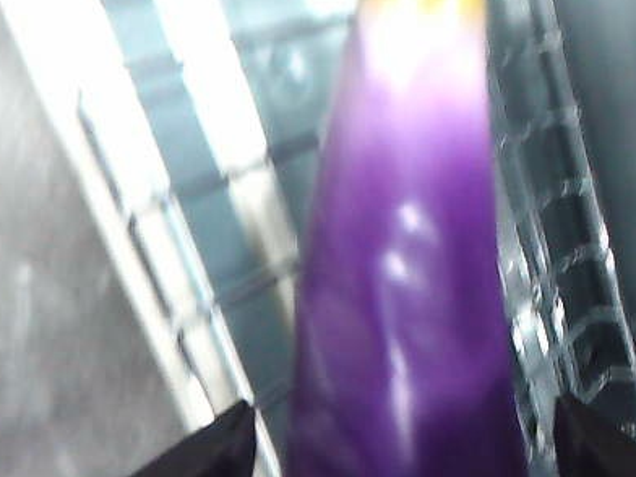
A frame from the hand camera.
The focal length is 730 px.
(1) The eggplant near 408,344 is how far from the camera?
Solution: Roughly 97 mm
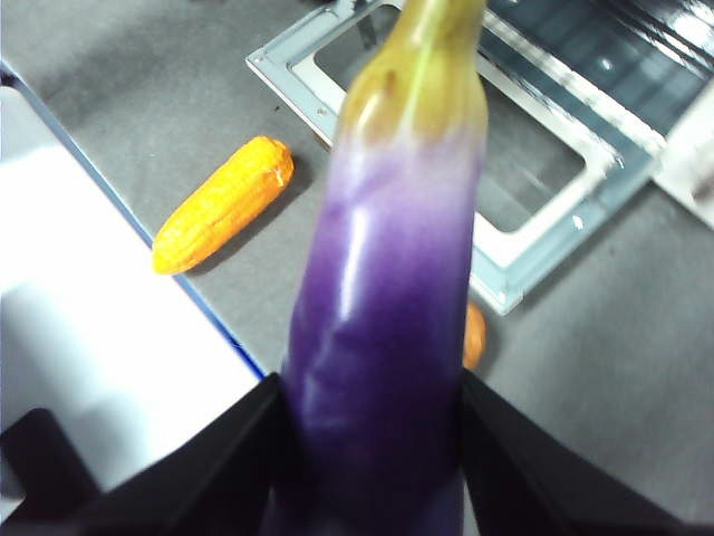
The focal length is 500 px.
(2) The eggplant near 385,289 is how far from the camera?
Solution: Roughly 96 mm
